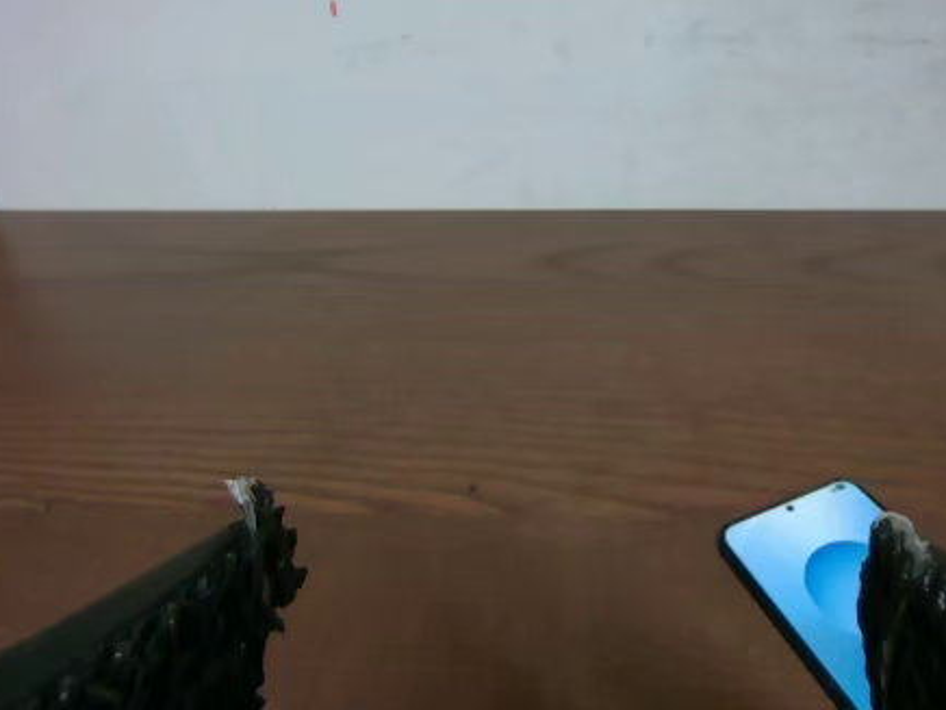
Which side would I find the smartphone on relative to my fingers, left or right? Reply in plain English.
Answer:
Looks like right.
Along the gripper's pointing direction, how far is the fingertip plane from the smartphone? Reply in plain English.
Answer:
The smartphone: 5.9 in.
